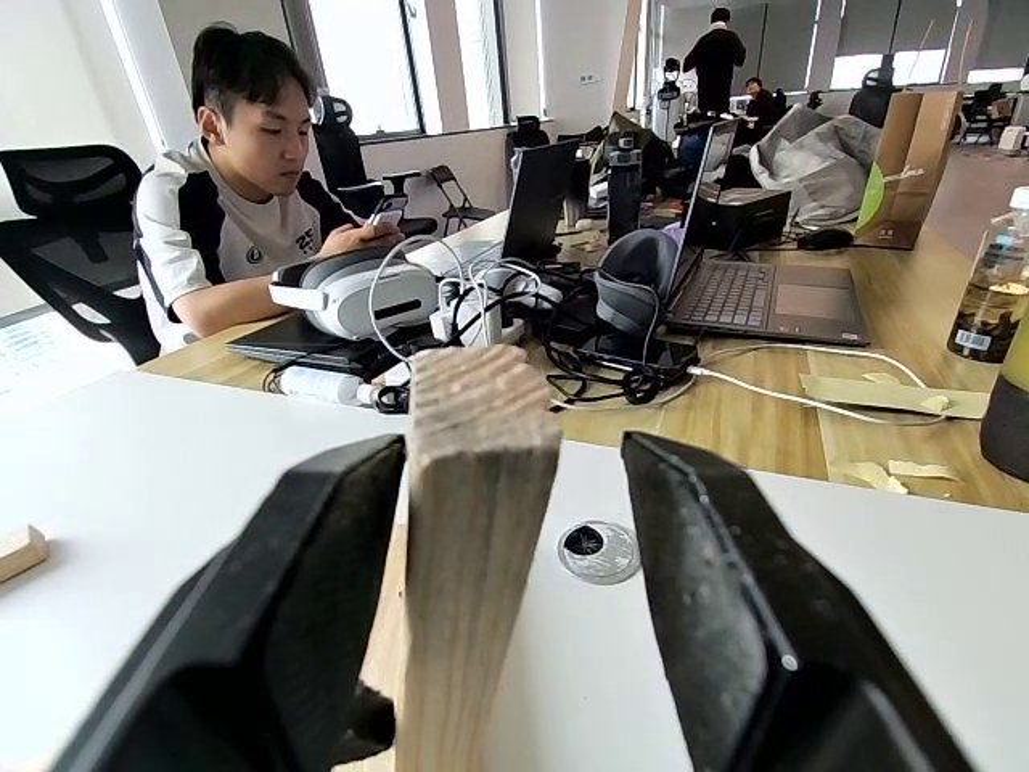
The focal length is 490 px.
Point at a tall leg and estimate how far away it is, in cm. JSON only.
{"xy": [475, 611], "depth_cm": 10.0}
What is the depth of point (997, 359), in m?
0.519
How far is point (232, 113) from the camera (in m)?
0.870
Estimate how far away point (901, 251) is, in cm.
89.6
